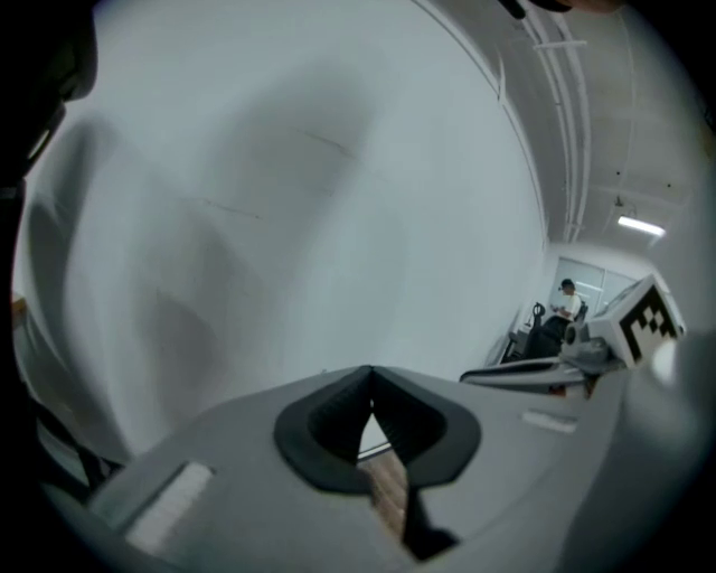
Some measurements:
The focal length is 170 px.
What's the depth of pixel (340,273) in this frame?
About 345 millimeters

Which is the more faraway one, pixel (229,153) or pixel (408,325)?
Pixel (408,325)

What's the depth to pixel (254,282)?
About 266 millimeters

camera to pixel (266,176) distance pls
About 227 millimeters

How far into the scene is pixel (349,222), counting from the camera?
About 324 millimeters

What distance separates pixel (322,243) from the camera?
About 310 millimeters

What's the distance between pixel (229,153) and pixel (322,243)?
About 226 millimeters

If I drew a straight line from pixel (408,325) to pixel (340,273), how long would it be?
About 286 millimeters

